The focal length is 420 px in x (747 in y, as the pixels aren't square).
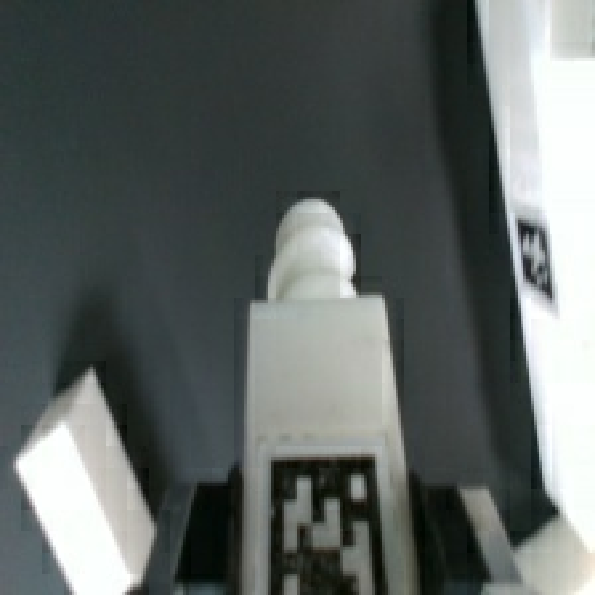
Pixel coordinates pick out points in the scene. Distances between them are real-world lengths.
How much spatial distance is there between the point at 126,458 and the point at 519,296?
185mm

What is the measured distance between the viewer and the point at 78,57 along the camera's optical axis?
6.53 inches

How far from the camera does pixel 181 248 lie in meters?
0.179

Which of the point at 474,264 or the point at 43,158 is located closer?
the point at 43,158

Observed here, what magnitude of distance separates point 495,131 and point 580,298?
53 mm

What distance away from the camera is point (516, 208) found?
0.185m

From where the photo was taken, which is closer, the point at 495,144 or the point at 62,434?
the point at 62,434

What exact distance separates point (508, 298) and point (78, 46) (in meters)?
0.199

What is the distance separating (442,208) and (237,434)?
11.1 centimetres

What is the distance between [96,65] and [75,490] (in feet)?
0.309

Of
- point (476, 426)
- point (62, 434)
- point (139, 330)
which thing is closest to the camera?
point (62, 434)

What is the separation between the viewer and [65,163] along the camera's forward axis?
16.9 cm

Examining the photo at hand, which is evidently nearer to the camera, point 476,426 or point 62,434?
point 62,434

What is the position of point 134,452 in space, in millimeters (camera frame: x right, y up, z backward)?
(-74, -40, -186)

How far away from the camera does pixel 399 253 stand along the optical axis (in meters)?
0.193

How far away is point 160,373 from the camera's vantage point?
7.25 inches

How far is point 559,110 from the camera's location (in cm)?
15.3

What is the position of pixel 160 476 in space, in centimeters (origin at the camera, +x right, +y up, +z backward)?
(-6.3, -4.7, -18.9)

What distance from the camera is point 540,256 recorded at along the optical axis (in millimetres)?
178

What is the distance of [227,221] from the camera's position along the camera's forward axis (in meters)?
0.181

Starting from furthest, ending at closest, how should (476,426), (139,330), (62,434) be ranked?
(476,426)
(139,330)
(62,434)

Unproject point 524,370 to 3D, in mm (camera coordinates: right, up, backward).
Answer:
(111, -22, -209)

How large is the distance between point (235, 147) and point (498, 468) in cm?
15.7
